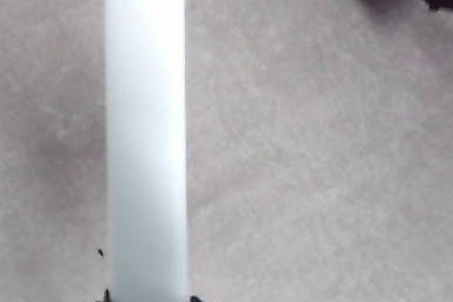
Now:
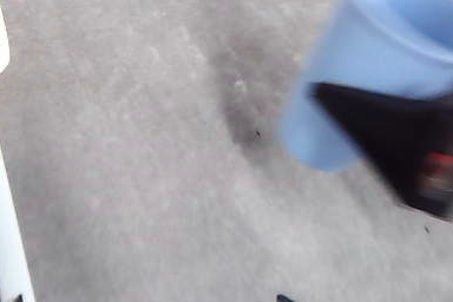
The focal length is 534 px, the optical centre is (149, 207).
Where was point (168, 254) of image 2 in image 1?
[284, 94]
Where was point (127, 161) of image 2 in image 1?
[235, 10]
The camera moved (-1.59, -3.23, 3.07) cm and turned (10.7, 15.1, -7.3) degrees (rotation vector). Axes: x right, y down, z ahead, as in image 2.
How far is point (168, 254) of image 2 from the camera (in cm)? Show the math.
In image 1: (284, 94)
Lens distortion: small
Without the rotation = (284, 94) rotated by (-10.7, -15.1, 7.3) degrees = (146, 206)
Disparity in y = 206 - 254 = -48 px
Pixels from centre = 206 - 207 = -1 px
Depth = (focal length * move down - pixels from centre * move ahead) / disparity = (534 * (-3.23) - (-1) * 3.07) / (-48) = (-1724.82 - (-3.07)) / (-48) = -1721.75 / (-48) = 35.9 cm
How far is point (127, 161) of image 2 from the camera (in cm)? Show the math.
In image 1: (235, 10)
Lens distortion: small
Without the rotation = (235, 10) rotated by (-10.7, -15.1, 7.3) degrees = (109, 122)
Disparity in y = 122 - 161 = -39 px
Pixels from centre = 122 - 207 = -85 px
Depth = (focal length * move down - pixels from centre * move ahead) / disparity = (534 * (-3.23) - (-85) * 3.07) / (-39) = (-1724.82 - (-260.95)) / (-39) = -1463.87 / (-39) = 37.5 cm
